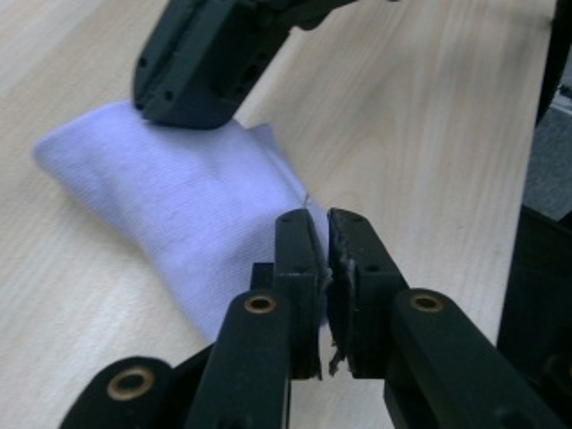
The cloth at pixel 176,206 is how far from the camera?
Close to 4.0 in.
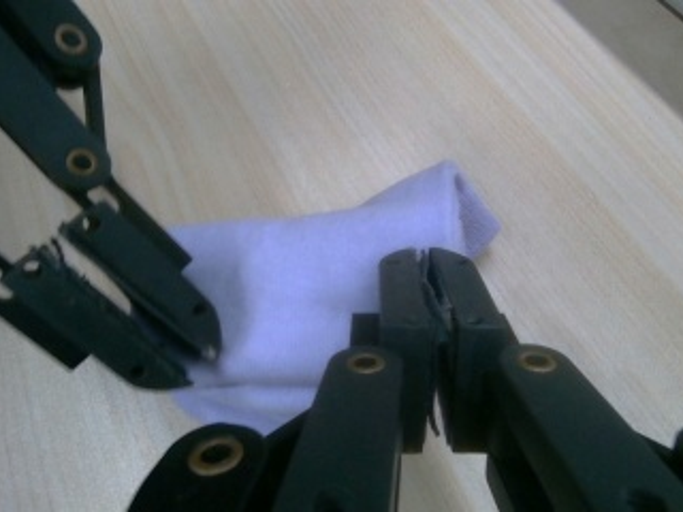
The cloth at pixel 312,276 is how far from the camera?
Close to 3.8 in.
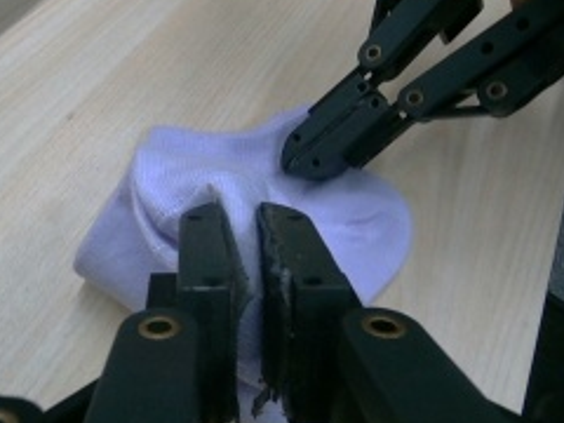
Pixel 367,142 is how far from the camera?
Close to 6.8 in.
